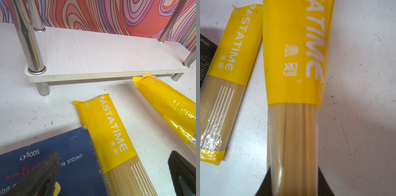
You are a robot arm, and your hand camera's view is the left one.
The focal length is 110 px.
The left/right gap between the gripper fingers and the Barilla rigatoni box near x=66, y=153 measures 6 cm to the left.
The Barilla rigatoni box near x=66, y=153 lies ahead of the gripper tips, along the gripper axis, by 3 cm.
